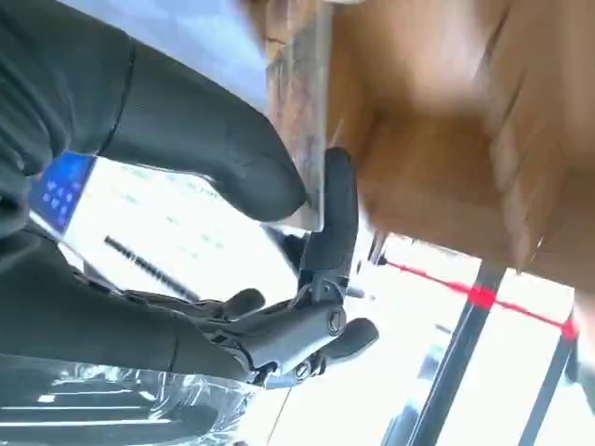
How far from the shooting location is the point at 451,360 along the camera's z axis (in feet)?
9.821

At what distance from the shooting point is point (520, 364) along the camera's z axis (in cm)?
285.0

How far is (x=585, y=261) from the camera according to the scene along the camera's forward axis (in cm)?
19.7

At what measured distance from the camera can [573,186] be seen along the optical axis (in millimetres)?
203

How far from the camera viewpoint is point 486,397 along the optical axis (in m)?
2.891

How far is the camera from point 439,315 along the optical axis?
3122 mm

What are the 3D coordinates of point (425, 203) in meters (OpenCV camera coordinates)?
(0.074, -0.012, 0.231)

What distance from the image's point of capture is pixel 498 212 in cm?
20.9

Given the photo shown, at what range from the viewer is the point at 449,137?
9.10 inches

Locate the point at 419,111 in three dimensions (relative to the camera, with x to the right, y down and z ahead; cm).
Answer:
(7.1, -6.5, 23.1)

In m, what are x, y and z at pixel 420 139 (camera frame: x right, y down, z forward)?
(0.074, -0.050, 0.240)

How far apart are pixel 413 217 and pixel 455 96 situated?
0.229 feet

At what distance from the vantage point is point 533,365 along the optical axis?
2.813 m

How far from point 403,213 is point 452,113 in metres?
0.061

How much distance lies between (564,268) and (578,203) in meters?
0.035
